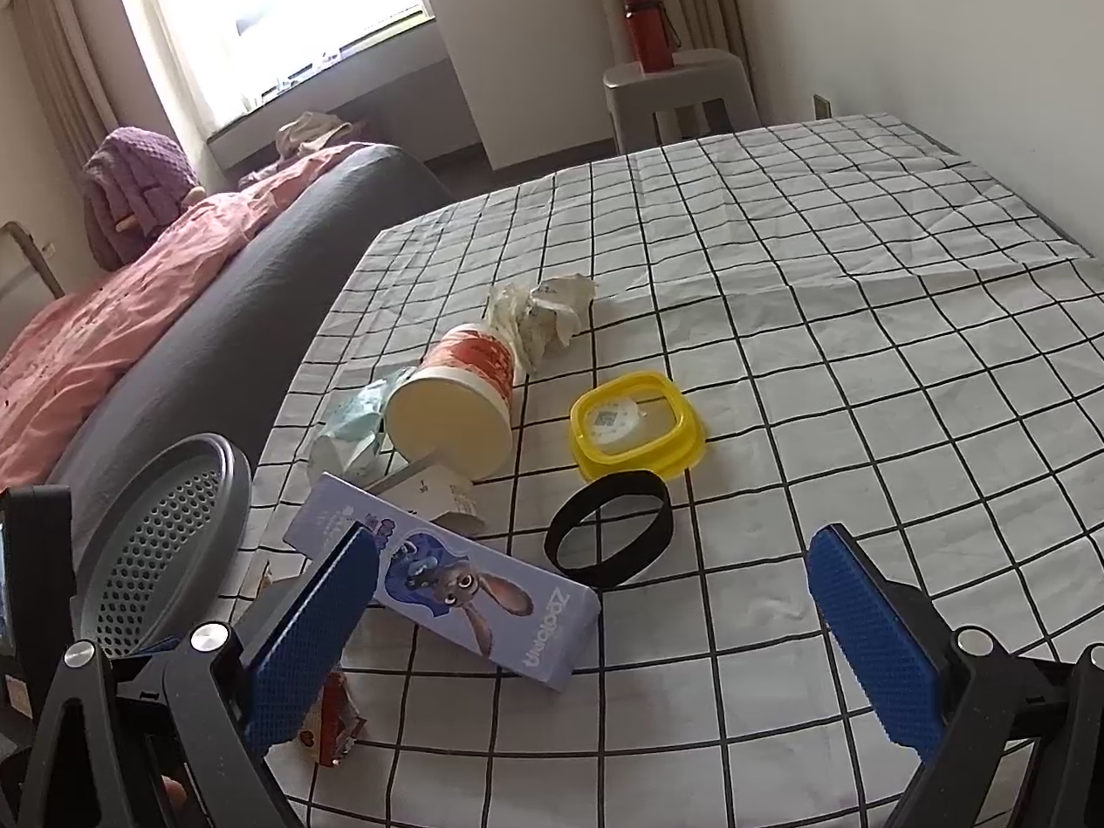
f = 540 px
Figure out whether the paper cup at (x=450, y=408) or the purple box at (x=513, y=613) is nearer the camera.
1: the paper cup
2: the purple box
Answer: 2
Determine the physical width of the yellow lid at (x=605, y=440).
1: 69 millimetres
2: 109 millimetres
3: 44 millimetres
Answer: 1
How far off is the yellow lid at (x=605, y=440) from whoever took this picture?
1: 170 millimetres
2: 468 millimetres
3: 282 millimetres
4: 103 millimetres
Answer: 3
Estimate the real-world distance between the purple box at (x=513, y=613) and the paper cup at (x=450, y=408).
1: 254 millimetres
2: 121 millimetres
Answer: 2
